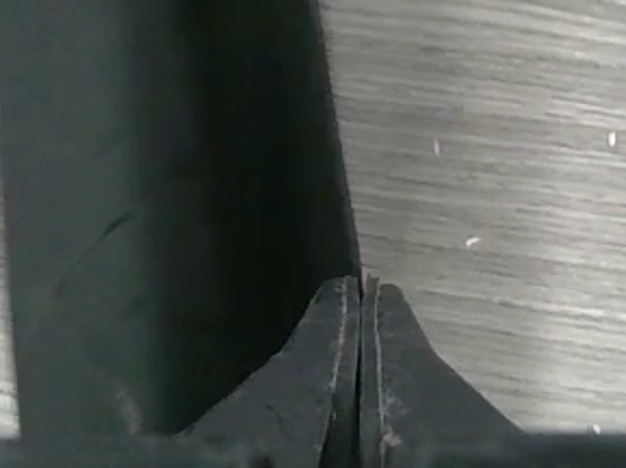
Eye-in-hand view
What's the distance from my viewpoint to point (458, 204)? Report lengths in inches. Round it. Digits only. 8
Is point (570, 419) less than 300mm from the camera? Yes.
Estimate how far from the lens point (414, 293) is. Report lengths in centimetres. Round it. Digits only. 21
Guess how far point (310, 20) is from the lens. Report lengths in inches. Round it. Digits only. 8
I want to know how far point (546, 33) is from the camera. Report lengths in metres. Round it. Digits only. 0.21
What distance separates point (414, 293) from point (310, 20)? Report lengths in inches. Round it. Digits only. 3
